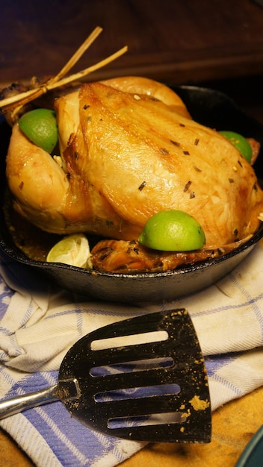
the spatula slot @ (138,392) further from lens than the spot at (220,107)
no
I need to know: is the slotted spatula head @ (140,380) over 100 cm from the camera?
no
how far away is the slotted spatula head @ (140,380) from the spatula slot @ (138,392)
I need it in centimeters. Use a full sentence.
The real-world distance between the spatula slot @ (138,392) and the slotted spatula head @ (140,380) is approximately 3.5 cm.
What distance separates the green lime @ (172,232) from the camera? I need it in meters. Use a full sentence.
The estimated depth of the green lime @ (172,232) from the camera is 0.534 m.
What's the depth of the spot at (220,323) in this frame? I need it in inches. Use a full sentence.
The camera sees the spot at (220,323) at a depth of 23.1 in.
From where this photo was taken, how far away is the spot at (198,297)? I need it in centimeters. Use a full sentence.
The spot at (198,297) appears at a camera distance of 60.8 cm.
